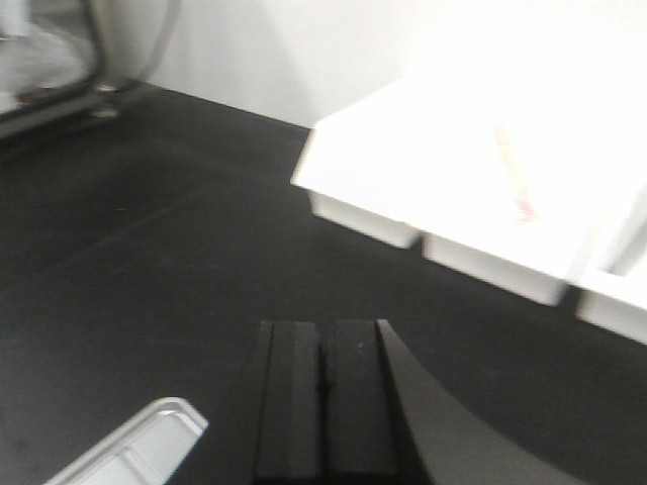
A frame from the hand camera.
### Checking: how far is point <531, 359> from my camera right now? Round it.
Approximately 17 inches.

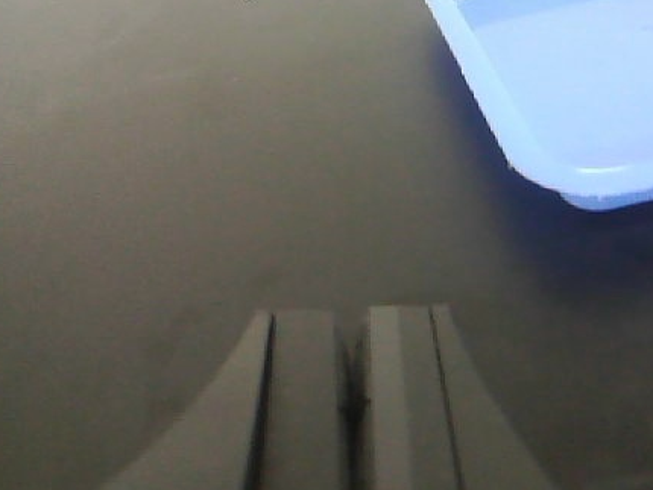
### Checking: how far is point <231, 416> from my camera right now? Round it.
Approximately 3 inches.

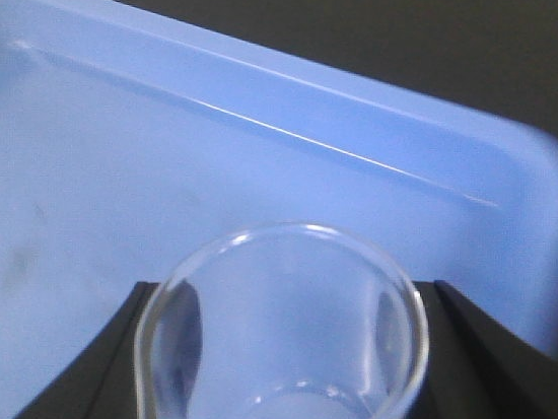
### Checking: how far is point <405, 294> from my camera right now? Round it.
Approximately 4 inches.

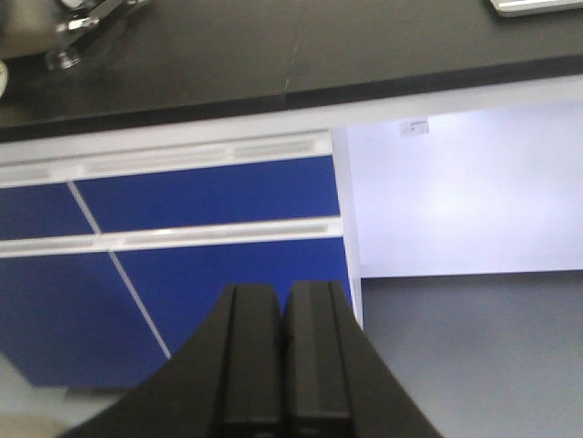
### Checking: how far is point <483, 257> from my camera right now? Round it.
Approximately 45 inches.

